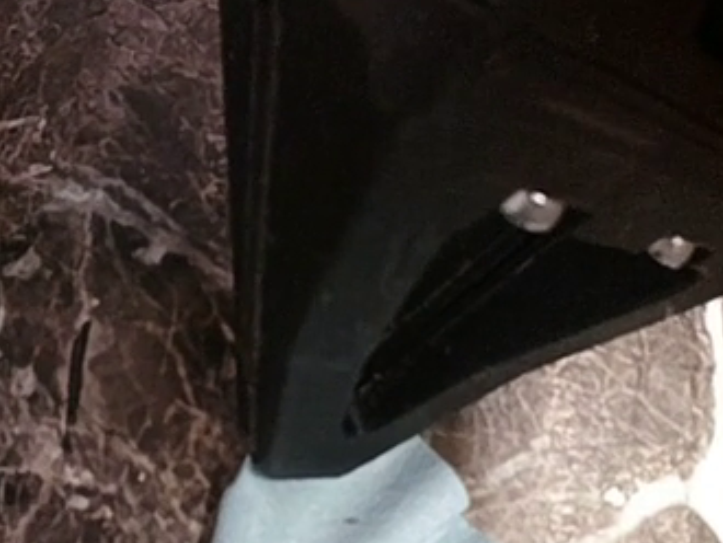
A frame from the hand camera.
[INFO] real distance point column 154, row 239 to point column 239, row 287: 0.041m
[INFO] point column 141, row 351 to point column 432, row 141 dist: 0.082m
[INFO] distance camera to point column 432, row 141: 0.049m
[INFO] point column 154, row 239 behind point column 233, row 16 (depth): 0.052m
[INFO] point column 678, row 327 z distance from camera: 0.137m
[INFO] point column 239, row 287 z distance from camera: 0.090m
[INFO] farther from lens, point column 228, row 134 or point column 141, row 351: point column 141, row 351
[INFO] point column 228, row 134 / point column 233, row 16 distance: 0.014m
